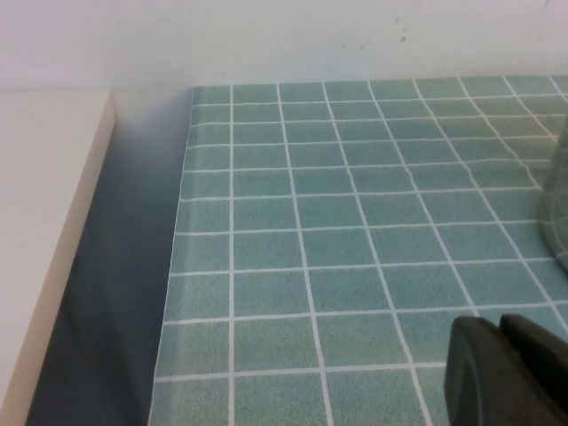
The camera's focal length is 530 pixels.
The range from the camera to the white ledge at x=44, y=223 is 41 centimeters.
The range from the camera to pixel x=161, y=55 is 57 centimeters.
The range from the camera to pixel x=32, y=376 is 33 centimeters.
The range from the camera to pixel x=297, y=245 is 38 centimeters.
